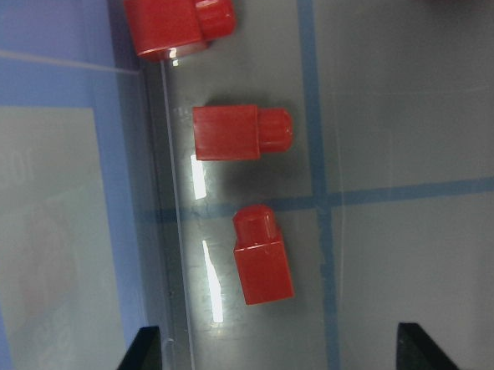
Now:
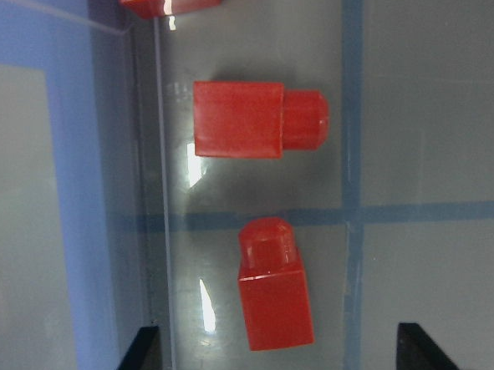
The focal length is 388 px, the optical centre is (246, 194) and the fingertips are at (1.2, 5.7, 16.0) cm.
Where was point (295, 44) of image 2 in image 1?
[266, 74]
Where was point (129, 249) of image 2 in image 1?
[151, 236]
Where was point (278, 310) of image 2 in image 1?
[265, 272]
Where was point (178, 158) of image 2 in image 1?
[184, 163]
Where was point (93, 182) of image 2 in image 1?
[124, 184]
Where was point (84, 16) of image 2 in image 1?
[111, 66]
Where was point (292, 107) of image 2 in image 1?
[264, 121]
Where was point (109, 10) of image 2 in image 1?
[127, 58]
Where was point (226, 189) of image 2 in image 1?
[222, 185]
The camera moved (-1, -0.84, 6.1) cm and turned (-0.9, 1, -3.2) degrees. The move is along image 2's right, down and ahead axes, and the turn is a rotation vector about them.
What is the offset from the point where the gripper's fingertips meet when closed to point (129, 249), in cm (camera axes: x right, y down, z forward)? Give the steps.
Match in image 1: (151, 236)
Lens distortion: small
Corrected for the turn = (151, 236) rotated by (0.9, -1, 3.2) degrees = (142, 224)
Parallax in y = 224 - 249 = -25 px
Pixels from centre = 224 - 194 = 30 px
Depth = (focal length · move down - pixels from centre · move ahead) / parallax = (388 · (-0.84) - 30 · 6.1) / (-25) = (-325.92 - 183) / (-25) = -508.92 / (-25) = 20.4 cm
Right of the camera = (x - centre x) · depth / focal length = (129 - 246) · 20.4 / 388 = -6.2 cm
Down from the camera = (y - centre y) · depth / focal length = (249 - 194) · 20.4 / 388 = 2.9 cm
From the fingertips = (right, down, depth) - fingertips = (-6.2, 2.9, 20.4) - (1.2, 5.7, 16.0) = (-7.4, -2.8, 4.4) cm
Between the fingers? no
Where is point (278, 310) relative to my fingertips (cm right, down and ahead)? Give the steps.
Match in image 1: (265, 272)
Lens distortion: small
Corrected for the turn = (265, 272) rotated by (0.9, -1, 3.2) degrees = (254, 266)
Parallax in y = 266 - 310 = -44 px
Pixels from centre = 266 - 194 = 72 px
Depth = (focal length · move down - pixels from centre · move ahead) / parallax = (388 · (-0.84) - 72 · 6.1) / (-44) = (-325.92 - 439.2) / (-44) = -765.12 / (-44) = 17.4 cm
Right of the camera = (x - centre x) · depth / focal length = (278 - 246) · 17.4 / 388 = 1.4 cm
Down from the camera = (y - centre y) · depth / focal length = (310 - 194) · 17.4 / 388 = 5.2 cm
From the fingertips = (right, down, depth) - fingertips = (1.4, 5.2, 17.4) - (1.2, 5.7, 16.0) = (0.2, -0.5, 1.4) cm
Between the fingers? maybe
